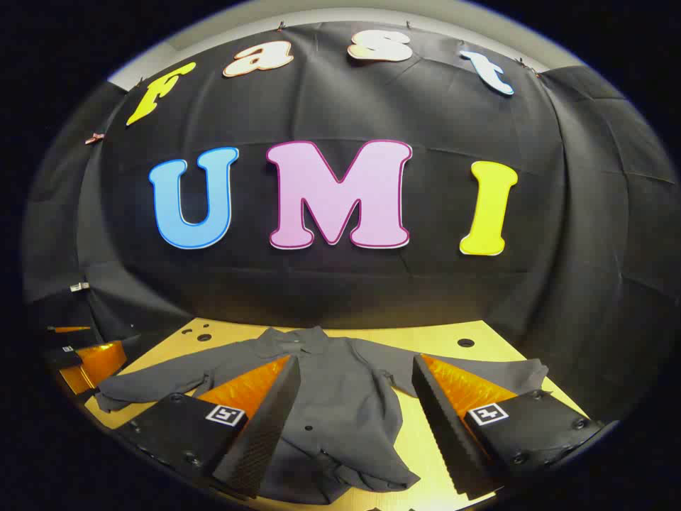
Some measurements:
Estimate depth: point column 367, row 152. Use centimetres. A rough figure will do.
I'd estimate 51 centimetres.
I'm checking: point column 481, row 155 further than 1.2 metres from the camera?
no
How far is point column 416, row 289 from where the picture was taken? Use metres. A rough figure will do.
Somewhere near 0.64 metres.
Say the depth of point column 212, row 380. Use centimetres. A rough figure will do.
Close to 39 centimetres.
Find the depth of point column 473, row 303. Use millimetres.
Close to 657 millimetres.
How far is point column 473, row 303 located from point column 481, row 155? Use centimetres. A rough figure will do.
It's about 54 centimetres.
